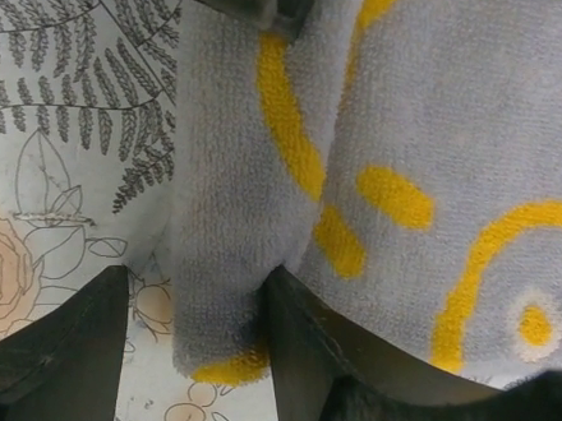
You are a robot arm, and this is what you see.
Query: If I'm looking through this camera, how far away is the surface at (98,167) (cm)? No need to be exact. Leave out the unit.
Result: 14
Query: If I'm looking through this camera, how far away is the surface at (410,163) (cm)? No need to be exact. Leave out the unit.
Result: 15
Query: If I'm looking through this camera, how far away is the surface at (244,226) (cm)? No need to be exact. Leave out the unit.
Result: 14
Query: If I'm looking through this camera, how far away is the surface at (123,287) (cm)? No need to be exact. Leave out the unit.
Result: 13
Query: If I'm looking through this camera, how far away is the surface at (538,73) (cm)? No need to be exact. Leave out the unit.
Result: 15
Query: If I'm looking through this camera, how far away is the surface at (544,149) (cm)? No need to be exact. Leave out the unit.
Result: 15
